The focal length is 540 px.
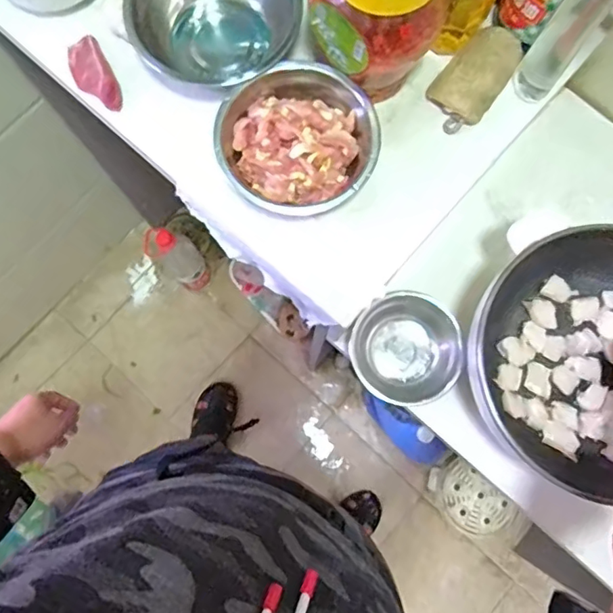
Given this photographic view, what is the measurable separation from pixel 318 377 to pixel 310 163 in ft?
2.91

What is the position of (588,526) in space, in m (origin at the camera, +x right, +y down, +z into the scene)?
(0.308, 0.240, 0.584)

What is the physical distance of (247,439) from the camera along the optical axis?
4.317ft

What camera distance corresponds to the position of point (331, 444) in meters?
1.30

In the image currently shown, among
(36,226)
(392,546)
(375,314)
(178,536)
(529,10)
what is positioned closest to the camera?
(178,536)

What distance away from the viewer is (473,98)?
1.708 feet

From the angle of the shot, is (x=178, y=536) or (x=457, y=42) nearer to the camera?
(x=178, y=536)

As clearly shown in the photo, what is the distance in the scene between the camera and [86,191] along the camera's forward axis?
1135 millimetres

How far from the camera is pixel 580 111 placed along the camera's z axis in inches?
27.49

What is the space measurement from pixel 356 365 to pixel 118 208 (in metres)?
0.88

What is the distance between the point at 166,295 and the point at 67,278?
23.5 cm

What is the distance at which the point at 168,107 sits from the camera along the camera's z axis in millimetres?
550

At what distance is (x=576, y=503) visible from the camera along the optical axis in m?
0.60

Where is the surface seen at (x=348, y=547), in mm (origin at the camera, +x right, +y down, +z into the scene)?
(30, 172, 383)

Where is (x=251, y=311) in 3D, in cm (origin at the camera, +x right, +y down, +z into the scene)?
(-13.7, 1.3, 133.4)

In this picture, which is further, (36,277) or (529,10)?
(36,277)

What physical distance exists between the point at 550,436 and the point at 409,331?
19.2cm

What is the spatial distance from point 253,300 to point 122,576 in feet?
3.10

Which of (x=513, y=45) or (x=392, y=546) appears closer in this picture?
(x=513, y=45)

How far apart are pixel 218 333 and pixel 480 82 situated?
3.111ft

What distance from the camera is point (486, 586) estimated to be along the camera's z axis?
1195 millimetres

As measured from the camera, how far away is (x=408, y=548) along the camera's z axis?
4.067 feet

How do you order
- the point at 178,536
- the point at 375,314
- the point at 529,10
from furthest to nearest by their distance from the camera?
the point at 375,314 → the point at 529,10 → the point at 178,536
